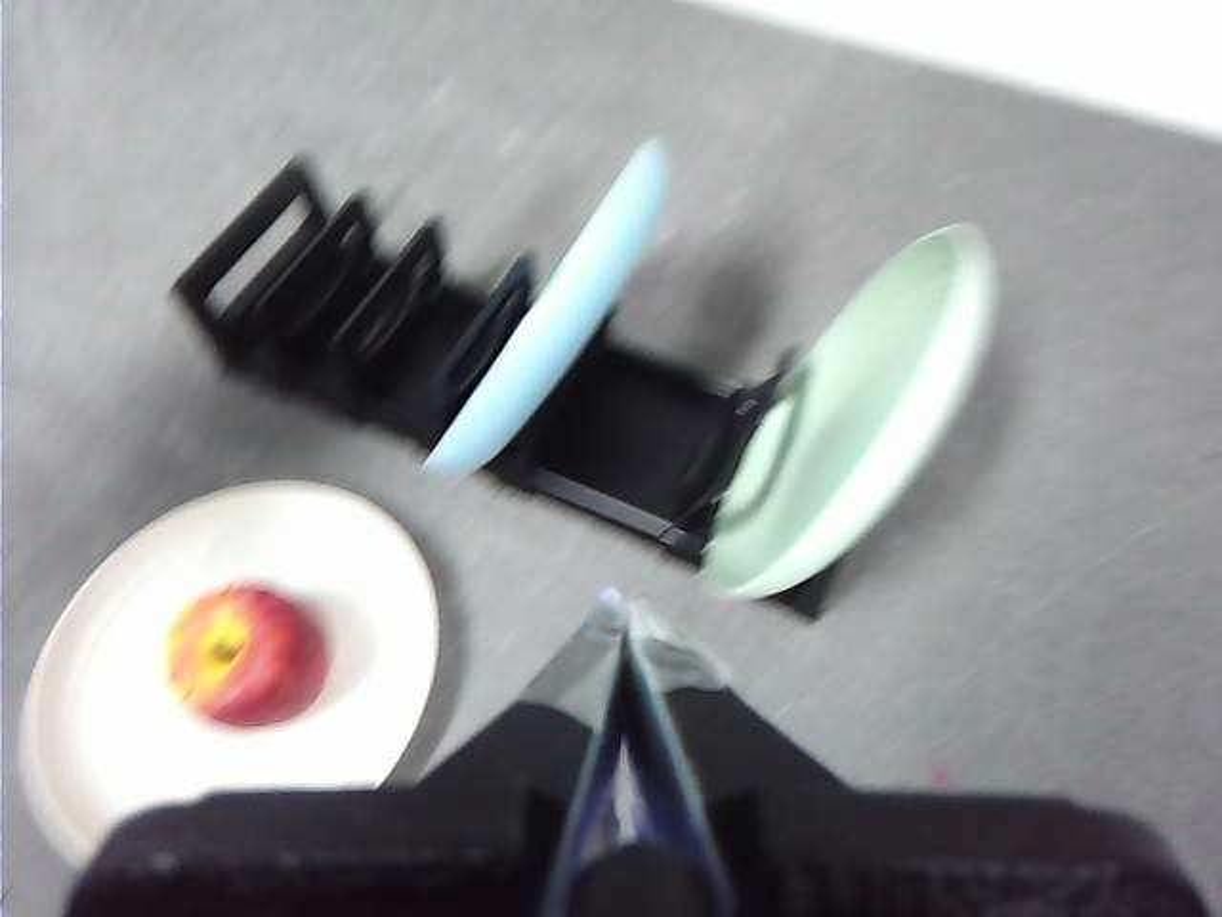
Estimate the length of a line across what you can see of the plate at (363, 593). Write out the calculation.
Real span ~ 21.6 cm
Edge pixels: (21, 711), (436, 601)
Span in the image = sqrt((436 - 21)**2 + (711 - 601)**2) = 429 px
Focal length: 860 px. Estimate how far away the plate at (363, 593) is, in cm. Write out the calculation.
Depth = focal length * real span / span in the image = 860 * 21.6 / 429 = 43.3 cm
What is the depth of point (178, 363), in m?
0.577
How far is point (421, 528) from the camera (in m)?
0.510
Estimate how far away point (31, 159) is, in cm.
68.5
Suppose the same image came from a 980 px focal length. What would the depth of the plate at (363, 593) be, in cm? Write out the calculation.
Depth = focal length * real span / span in the image = 980 * 21.6 / 429 = 49.3 cm
